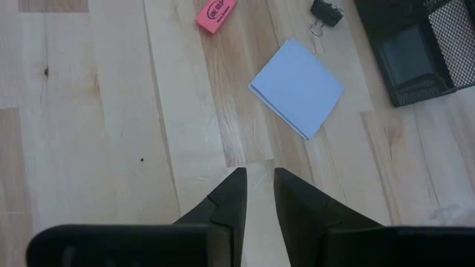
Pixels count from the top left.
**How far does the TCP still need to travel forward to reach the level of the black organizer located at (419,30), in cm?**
24.0cm or so.

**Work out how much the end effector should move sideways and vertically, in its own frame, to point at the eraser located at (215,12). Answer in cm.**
The sideways and vertical offset from the gripper's axis to the eraser located at (215,12) is 3.1cm to the left and 8.3cm up.

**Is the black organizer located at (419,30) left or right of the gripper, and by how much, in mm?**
For the black organizer located at (419,30): 223mm to the right.

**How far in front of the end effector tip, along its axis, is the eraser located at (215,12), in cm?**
15.0cm more.

